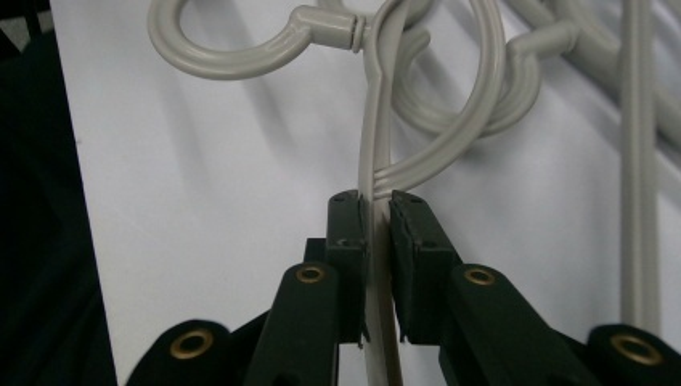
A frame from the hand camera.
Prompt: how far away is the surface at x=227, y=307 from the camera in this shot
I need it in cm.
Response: 14.0

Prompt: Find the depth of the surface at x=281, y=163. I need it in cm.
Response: 16.2

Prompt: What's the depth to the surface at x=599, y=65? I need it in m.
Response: 0.146

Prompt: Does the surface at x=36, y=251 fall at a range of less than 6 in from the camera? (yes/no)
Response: no

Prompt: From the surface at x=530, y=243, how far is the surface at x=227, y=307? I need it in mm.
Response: 123

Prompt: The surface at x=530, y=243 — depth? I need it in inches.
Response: 5.4

